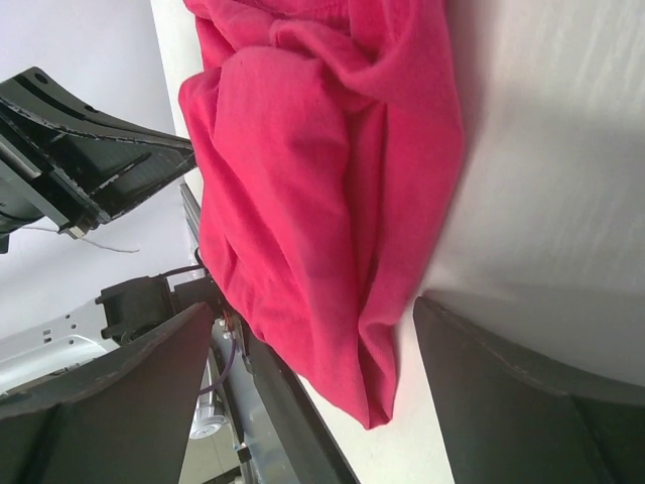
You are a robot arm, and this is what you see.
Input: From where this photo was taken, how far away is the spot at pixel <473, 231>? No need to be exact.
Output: 5in
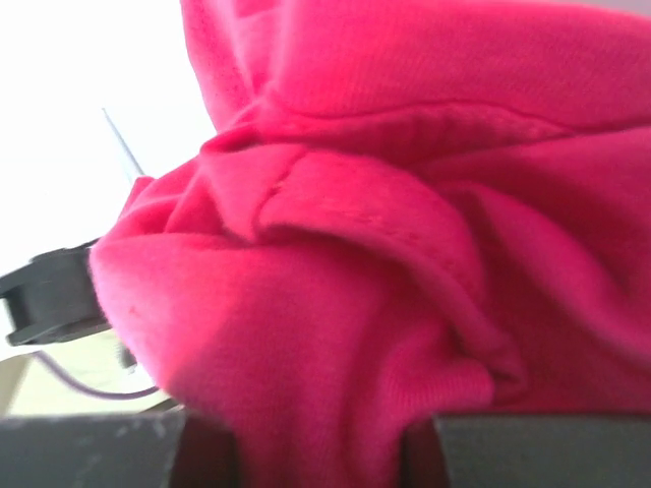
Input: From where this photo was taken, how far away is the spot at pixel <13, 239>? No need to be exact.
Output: 25in
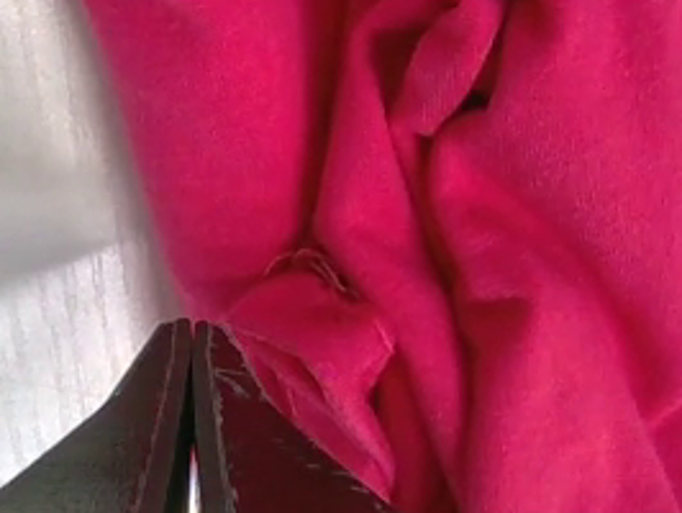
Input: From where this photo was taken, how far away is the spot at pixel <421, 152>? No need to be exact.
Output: 6in
